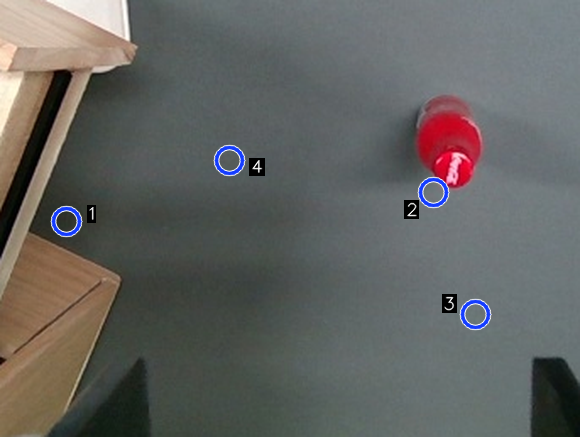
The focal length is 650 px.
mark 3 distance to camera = 671 millimeters
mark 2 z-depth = 638 millimeters
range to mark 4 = 666 millimeters
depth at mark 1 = 719 millimeters
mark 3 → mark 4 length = 299 millimeters
